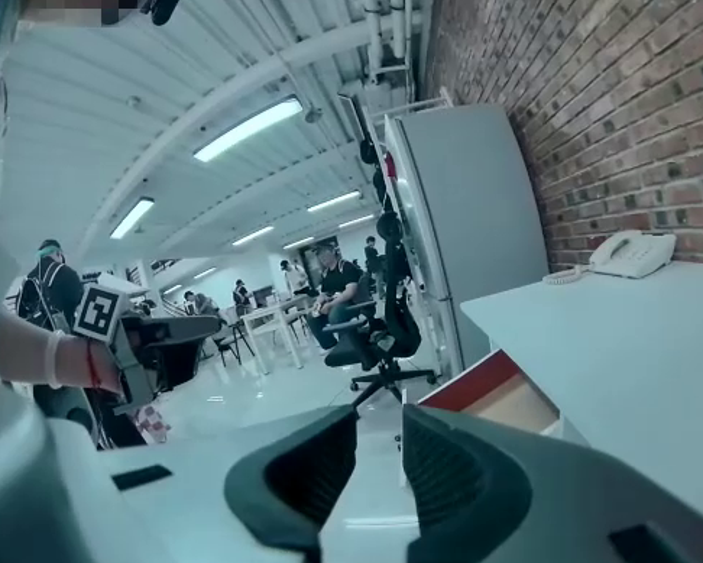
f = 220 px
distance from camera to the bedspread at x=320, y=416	No bedspread in this image.
